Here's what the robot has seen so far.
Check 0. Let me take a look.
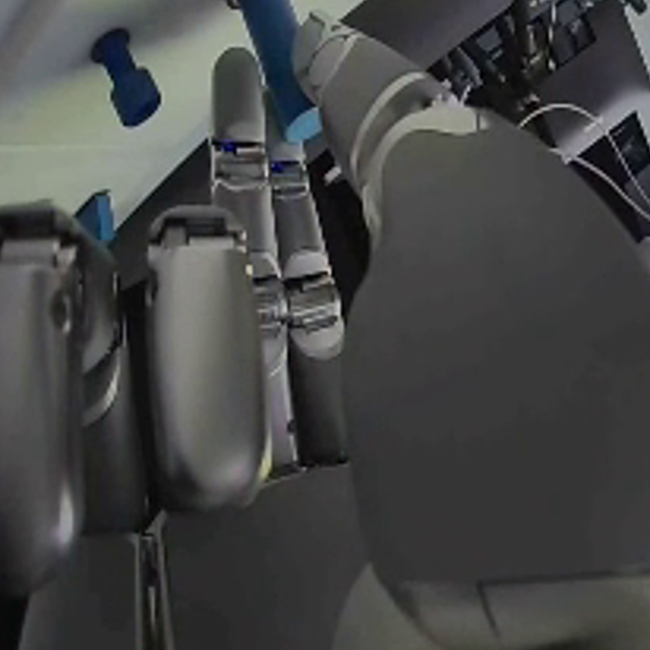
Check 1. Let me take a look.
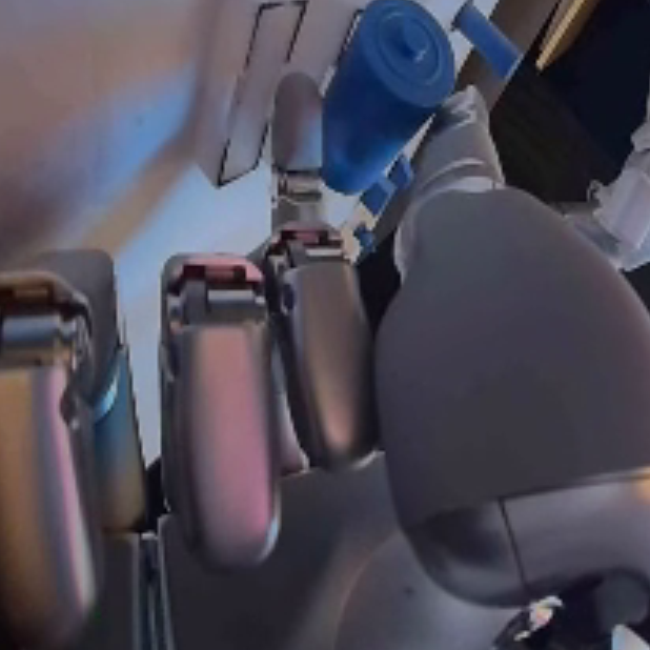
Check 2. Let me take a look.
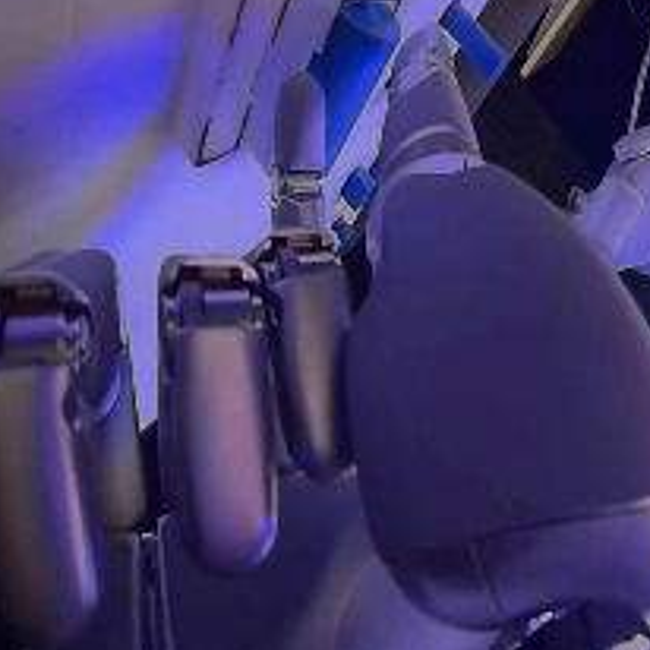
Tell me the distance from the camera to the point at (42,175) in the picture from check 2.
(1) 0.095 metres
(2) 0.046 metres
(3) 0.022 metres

1

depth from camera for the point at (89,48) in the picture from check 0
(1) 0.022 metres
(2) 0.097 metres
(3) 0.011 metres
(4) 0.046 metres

2

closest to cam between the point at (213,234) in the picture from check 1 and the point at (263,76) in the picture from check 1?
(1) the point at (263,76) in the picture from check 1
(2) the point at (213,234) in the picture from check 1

1

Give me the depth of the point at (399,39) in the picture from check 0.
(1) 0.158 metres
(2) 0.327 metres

2

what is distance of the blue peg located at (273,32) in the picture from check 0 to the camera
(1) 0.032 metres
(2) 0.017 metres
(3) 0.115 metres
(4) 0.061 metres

3

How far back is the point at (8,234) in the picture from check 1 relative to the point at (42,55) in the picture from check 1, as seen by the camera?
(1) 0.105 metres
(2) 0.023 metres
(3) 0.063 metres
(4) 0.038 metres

2

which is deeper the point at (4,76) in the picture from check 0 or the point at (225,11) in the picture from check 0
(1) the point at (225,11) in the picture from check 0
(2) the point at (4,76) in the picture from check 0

1

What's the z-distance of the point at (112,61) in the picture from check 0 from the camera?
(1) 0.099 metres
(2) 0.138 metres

1

